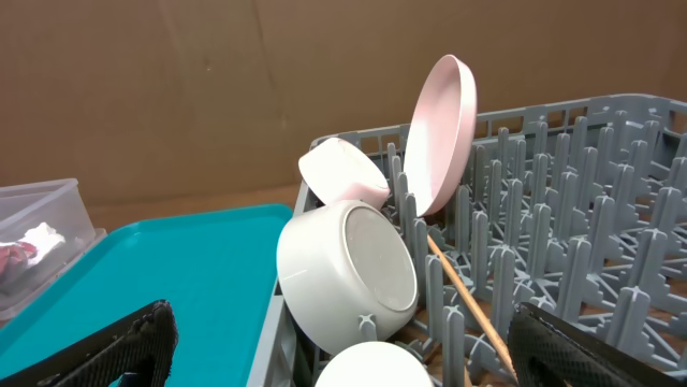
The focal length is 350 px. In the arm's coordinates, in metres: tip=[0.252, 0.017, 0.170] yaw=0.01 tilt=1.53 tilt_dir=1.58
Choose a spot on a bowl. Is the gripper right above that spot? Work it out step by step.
Bowl: at (349, 275)
Where the gripper would land: below the image
Offset right in the image: about -0.005 m
Offset up in the image: about 0.099 m
Image right, in the arm's axes = (cos(yaw), sin(yaw)) = (cos(0.01), sin(0.01)) = (1.000, 0.010)
Image up, in the arm's axes = (-sin(yaw), cos(yaw)) = (-0.010, 1.000)
Move = offset right * image right + offset up * image up = -0.005 * (1.000, 0.010) + 0.099 * (-0.010, 1.000) = (-0.006, 0.099) m
Goal = tip + move = (0.252, 0.017) + (-0.006, 0.099) = (0.246, 0.116) m
Distance to move = sqrt((-0.006)^2 + 0.099^2) = 0.099 m
Lined up (within 0.02 m)? 0.099 >= 0.02, so no
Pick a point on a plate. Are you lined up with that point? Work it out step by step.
Plate: at (440, 134)
Where the gripper would land: below the image
Offset right in the image: about 0.111 m
Offset up in the image: about 0.342 m
Image right, in the arm's axes = (cos(yaw), sin(yaw)) = (cos(0.01), sin(0.01)) = (1.000, 0.010)
Image up, in the arm's axes = (-sin(yaw), cos(yaw)) = (-0.010, 1.000)
Move = offset right * image right + offset up * image up = 0.111 * (1.000, 0.010) + 0.342 * (-0.010, 1.000) = (0.108, 0.343) m
Goal = tip + move = (0.252, 0.017) + (0.108, 0.343) = (0.360, 0.360) m
Distance to move = sqrt(0.108^2 + 0.343^2) = 0.360 m
Lined up (within 0.02 m)? 0.360 >= 0.02, so no
